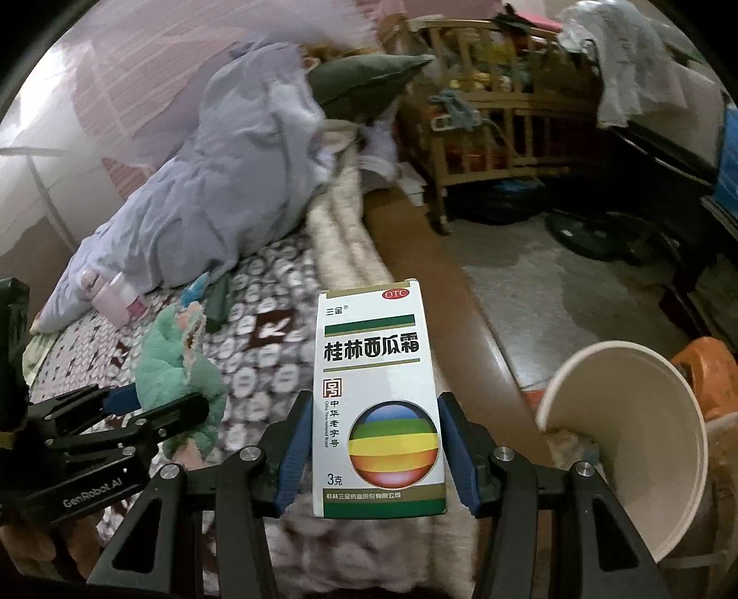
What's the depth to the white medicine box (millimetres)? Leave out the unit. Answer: 106
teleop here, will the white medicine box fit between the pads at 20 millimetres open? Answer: No.
